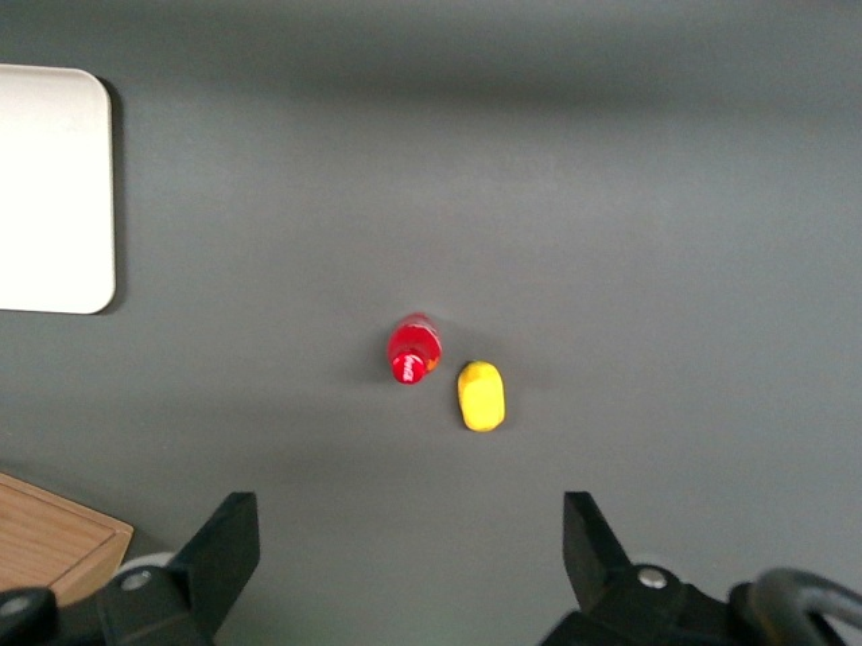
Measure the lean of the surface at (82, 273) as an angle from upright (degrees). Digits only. 88
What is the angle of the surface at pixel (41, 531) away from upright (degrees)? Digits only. 1
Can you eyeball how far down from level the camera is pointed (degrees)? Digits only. 83
